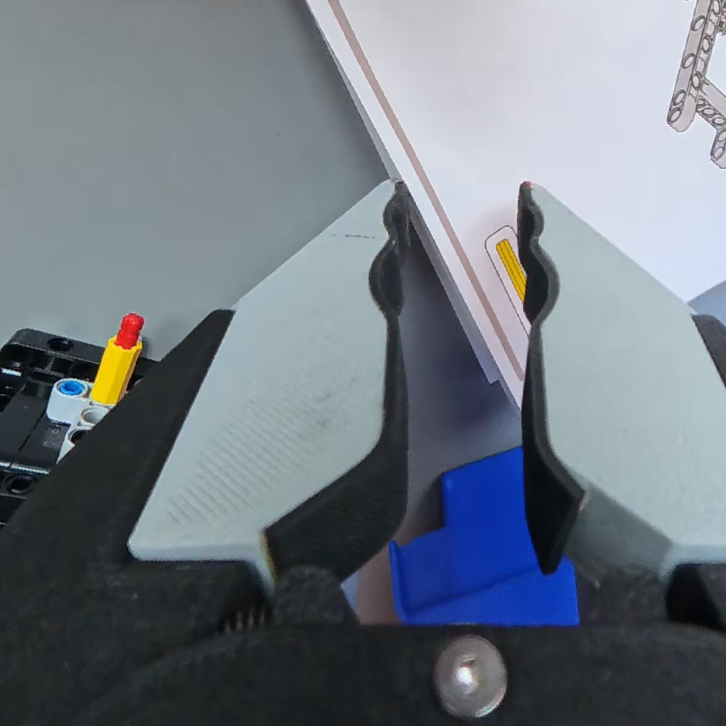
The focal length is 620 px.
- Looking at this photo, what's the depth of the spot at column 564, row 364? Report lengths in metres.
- Close to 0.084 m.
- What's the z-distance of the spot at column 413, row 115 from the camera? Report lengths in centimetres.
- The camera is 14.9 cm from the spot at column 413, row 115.
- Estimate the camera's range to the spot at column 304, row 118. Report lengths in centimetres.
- Its depth is about 15.2 cm.
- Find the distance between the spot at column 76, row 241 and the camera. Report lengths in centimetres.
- I'd say 17.0 cm.
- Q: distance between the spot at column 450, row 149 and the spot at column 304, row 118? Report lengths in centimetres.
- Estimated: 3.8 cm.
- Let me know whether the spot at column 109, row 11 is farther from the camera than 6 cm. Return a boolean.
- True
